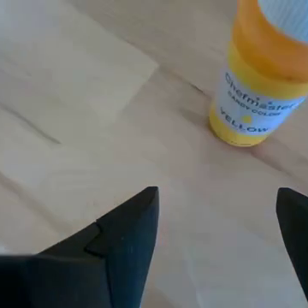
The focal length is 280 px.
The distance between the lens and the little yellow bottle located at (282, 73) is 7.2 cm.
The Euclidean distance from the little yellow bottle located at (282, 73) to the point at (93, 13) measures 13.2 cm.
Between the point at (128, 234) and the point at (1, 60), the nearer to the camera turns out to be the point at (128, 234).
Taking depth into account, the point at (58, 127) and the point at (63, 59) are 3.9 cm apart.
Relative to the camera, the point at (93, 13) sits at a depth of 16.7 cm.
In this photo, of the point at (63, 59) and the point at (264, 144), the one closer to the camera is the point at (264, 144).
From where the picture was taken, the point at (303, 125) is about 14.0 cm away.
